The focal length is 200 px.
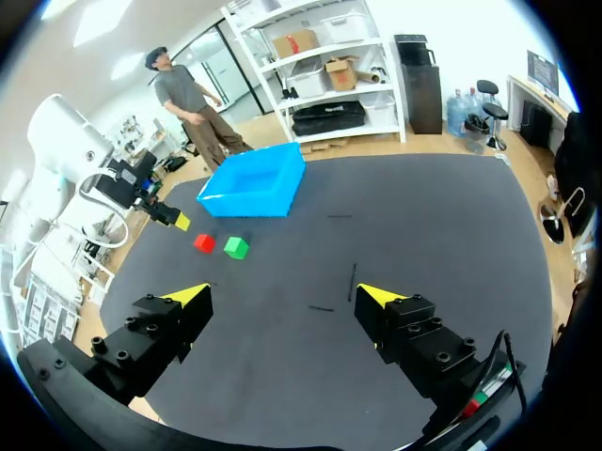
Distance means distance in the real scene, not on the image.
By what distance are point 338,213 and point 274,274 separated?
15.4 cm

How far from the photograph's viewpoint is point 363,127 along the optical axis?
62.94 inches

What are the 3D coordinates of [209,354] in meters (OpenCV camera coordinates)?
(-0.133, 0.223, 0.251)

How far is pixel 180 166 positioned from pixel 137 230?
1.65 metres

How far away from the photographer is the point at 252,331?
263mm

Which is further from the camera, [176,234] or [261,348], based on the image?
[176,234]

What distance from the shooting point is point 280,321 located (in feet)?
0.85

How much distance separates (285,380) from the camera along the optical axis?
0.648 feet

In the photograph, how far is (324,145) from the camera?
183.7 cm

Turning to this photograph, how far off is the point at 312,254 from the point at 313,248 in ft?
0.03

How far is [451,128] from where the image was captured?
1.27m

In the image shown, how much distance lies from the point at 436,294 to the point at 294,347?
0.20 meters

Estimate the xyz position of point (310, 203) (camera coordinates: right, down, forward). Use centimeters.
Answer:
(4.0, -3.1, 39.3)

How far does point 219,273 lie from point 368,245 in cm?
27.7

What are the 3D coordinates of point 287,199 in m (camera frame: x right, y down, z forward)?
(-0.006, -0.038, 0.393)

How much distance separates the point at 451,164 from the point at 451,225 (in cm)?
16.4

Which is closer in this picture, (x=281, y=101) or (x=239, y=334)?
(x=239, y=334)

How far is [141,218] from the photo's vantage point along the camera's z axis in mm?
2606

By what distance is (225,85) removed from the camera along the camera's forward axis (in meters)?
3.13

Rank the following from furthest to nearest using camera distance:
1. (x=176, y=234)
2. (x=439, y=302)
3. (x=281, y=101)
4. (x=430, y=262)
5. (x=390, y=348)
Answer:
(x=281, y=101)
(x=176, y=234)
(x=430, y=262)
(x=439, y=302)
(x=390, y=348)

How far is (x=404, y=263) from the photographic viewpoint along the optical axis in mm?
244

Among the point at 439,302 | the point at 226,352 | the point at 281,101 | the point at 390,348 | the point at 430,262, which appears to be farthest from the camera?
the point at 281,101

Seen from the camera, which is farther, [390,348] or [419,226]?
[419,226]
